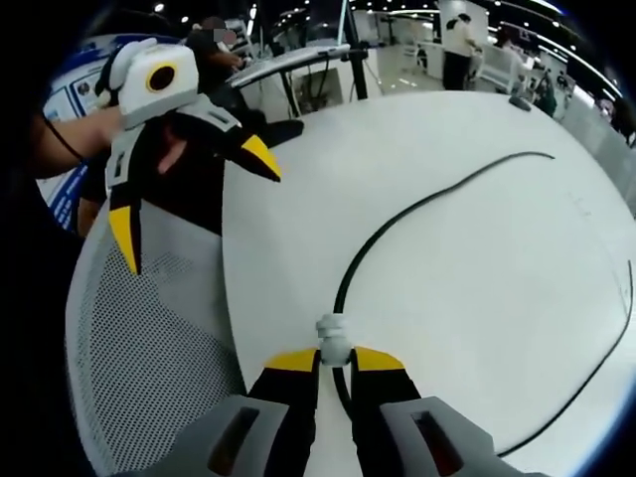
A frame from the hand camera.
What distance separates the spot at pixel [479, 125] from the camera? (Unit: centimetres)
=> 30.7
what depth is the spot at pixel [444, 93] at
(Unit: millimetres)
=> 414
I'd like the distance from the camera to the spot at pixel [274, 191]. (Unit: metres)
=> 0.284
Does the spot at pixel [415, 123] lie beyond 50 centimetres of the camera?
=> no
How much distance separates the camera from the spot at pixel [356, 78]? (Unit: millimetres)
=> 471
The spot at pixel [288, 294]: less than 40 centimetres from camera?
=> yes
